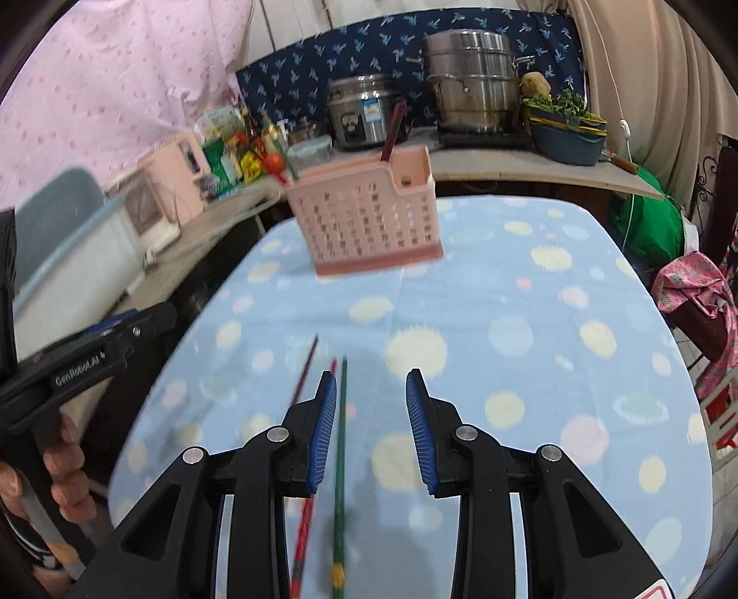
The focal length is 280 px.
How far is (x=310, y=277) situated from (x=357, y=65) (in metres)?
0.980

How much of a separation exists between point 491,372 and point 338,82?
91.0 centimetres

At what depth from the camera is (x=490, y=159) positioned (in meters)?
0.594

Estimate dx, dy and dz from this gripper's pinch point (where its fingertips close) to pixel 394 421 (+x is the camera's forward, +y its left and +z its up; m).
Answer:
(0.101, -0.018, -0.059)

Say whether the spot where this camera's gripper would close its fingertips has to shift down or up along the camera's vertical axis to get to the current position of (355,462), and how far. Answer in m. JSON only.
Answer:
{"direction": "down", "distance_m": 0.089}

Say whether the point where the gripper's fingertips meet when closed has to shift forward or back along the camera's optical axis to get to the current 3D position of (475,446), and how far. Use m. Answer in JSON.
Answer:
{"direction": "back", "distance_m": 0.060}

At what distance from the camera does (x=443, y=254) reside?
1.256 feet

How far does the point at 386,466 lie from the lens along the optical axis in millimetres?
203

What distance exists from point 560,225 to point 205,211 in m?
0.837

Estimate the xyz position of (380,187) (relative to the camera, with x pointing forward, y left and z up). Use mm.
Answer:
(312, -11, 142)

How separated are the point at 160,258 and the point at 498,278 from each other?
1.966 ft

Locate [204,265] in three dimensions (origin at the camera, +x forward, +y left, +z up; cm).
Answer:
(62.4, 41.7, 11.1)

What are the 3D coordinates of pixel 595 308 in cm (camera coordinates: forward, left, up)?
(25.3, -25.7, 0.2)

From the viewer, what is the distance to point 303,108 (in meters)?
0.997

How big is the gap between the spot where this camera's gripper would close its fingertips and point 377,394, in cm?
13.1

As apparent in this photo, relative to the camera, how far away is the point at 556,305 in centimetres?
27.1

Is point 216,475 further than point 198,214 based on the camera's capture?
No

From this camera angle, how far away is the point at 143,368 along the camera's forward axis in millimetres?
566

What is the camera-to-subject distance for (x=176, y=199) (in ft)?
1.937

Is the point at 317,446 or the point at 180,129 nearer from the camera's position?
the point at 317,446

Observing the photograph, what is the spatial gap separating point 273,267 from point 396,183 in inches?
9.83

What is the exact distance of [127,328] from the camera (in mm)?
116

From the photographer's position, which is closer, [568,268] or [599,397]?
[599,397]

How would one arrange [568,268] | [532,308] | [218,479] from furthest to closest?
[568,268] → [532,308] → [218,479]

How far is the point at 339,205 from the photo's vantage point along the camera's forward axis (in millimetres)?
331

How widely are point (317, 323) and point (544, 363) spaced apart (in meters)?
0.254

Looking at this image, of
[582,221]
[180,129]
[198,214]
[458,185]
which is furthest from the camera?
[180,129]
